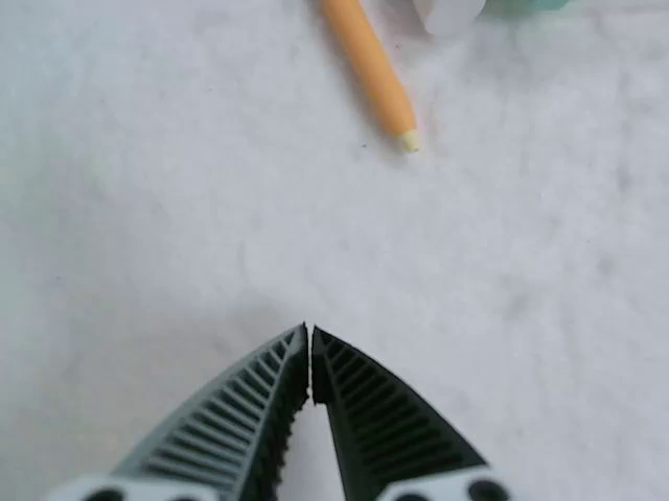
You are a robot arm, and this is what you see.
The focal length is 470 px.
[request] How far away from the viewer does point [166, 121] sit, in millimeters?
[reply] 191 millimeters.
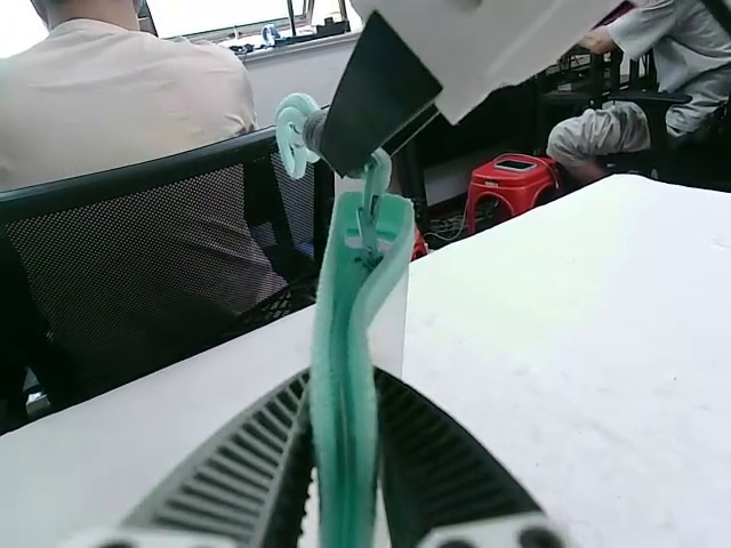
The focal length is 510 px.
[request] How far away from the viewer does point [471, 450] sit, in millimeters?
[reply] 96 millimeters.
